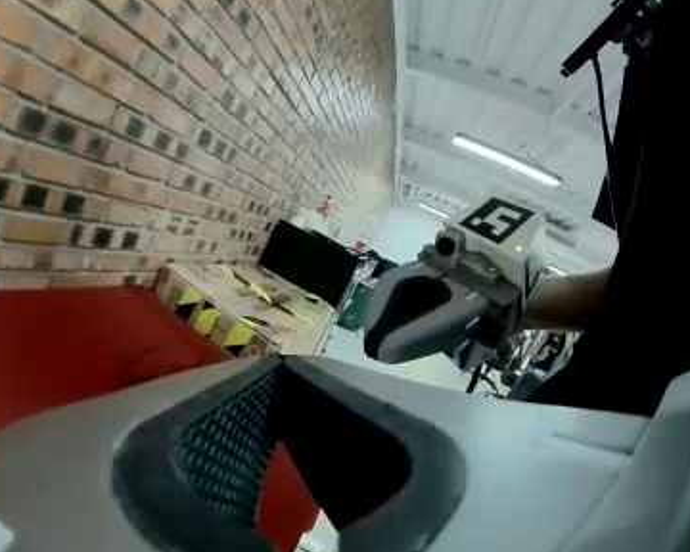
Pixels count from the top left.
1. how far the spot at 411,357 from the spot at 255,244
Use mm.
About 1099 mm apart.
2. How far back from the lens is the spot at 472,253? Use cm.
The spot at 472,253 sits about 26.4 cm away.
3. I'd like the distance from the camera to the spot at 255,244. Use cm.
The spot at 255,244 sits about 121.8 cm away.
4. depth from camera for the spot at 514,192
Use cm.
Roughly 455.4 cm from the viewpoint.
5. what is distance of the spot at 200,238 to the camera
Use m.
0.823 m.
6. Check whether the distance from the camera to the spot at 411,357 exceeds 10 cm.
yes
